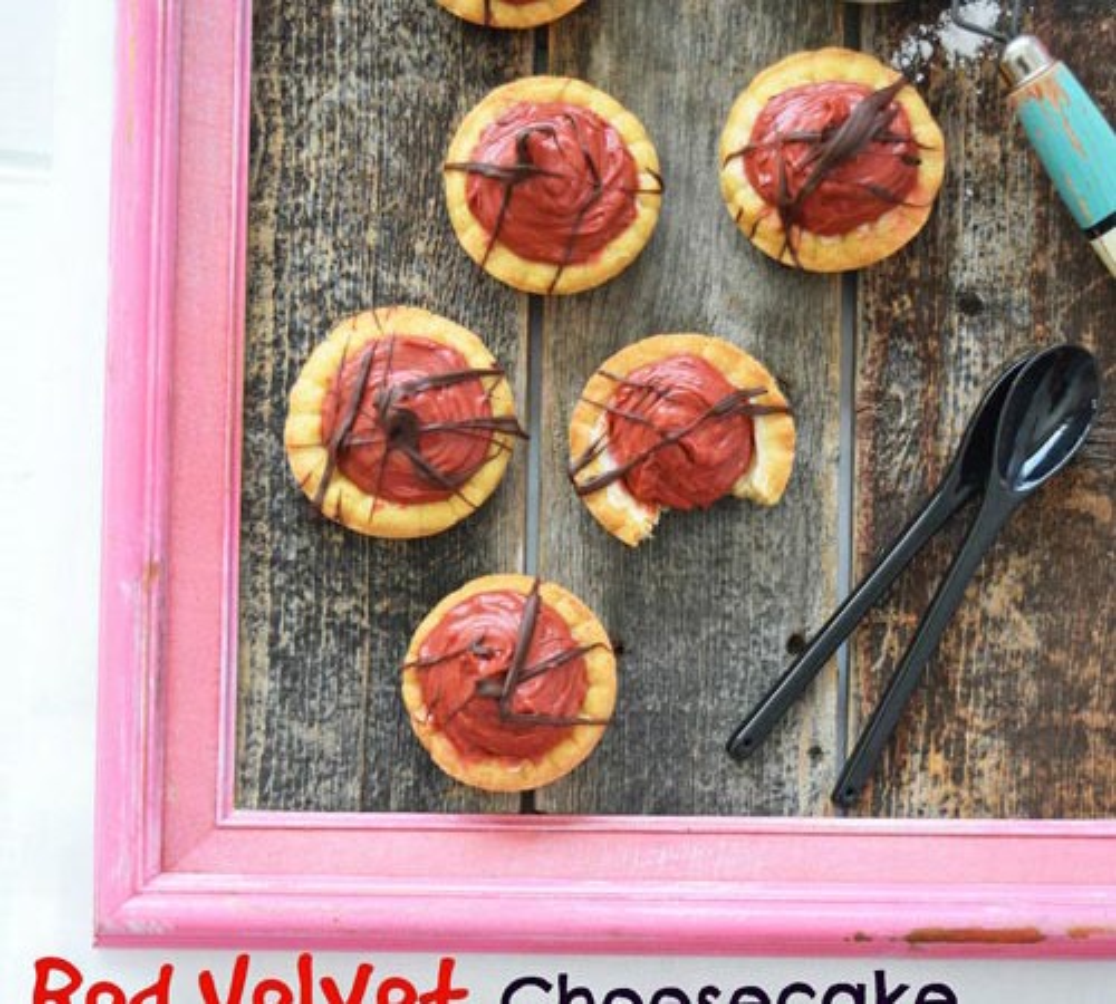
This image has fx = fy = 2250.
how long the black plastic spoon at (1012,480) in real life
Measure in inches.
6

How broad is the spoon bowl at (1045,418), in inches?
1

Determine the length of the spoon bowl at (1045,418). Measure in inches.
2

